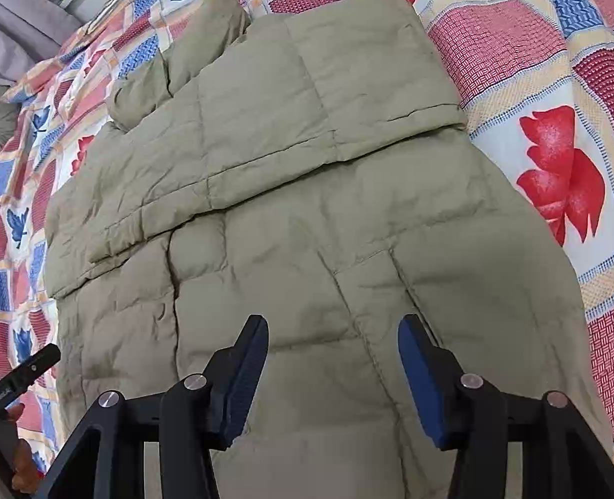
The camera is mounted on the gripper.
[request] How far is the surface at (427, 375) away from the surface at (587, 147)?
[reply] About 19.9 centimetres
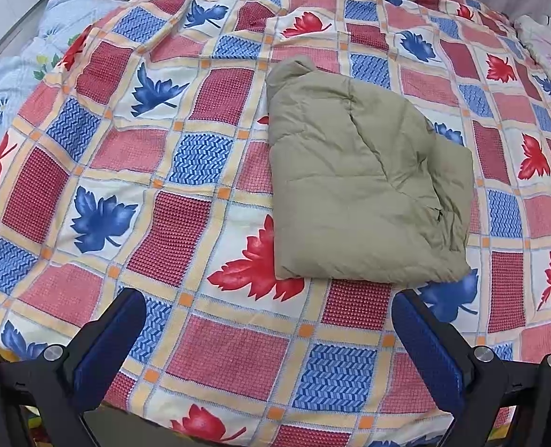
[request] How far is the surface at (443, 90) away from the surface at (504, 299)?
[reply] About 47.6 centimetres
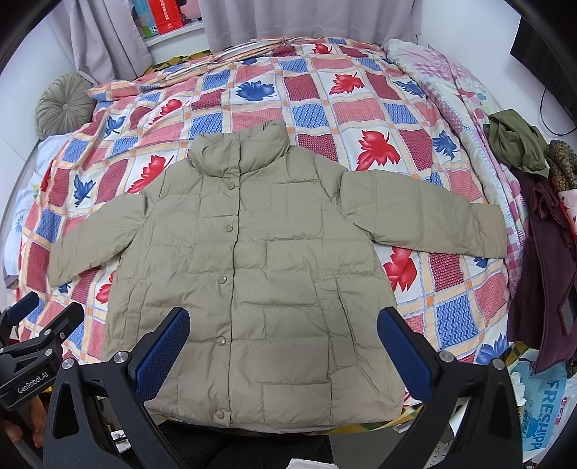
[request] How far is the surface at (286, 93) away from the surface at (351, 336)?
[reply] About 65.7 centimetres
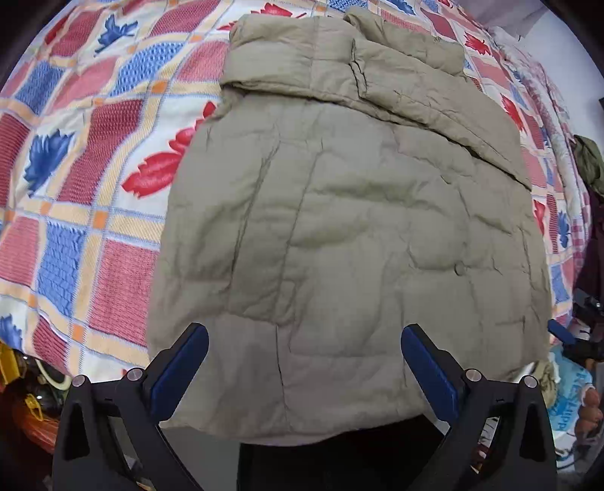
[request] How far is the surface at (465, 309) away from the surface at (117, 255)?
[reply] About 34.1 centimetres
